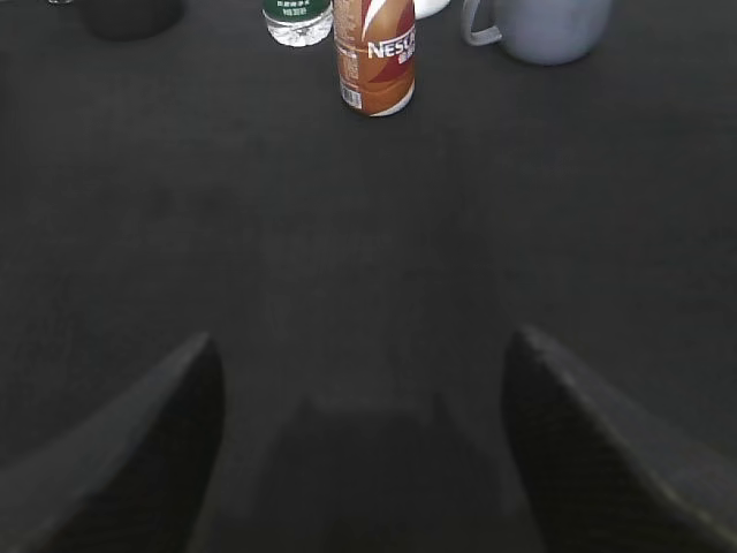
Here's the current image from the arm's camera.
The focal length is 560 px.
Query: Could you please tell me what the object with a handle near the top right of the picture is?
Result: A greyish-blue mug
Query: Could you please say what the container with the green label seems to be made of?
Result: It seems to be made of clear plastic.
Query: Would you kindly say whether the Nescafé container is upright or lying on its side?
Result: Upright
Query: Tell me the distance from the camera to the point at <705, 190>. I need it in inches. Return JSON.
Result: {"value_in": 13.2}
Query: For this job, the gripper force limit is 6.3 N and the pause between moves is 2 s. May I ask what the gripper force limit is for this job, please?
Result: 6.3 N
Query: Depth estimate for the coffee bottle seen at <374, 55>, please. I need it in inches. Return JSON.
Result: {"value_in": 14.3}
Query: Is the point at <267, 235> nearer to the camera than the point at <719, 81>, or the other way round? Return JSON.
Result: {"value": "point at <267, 235>"}
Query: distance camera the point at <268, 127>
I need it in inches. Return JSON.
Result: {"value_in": 15.6}
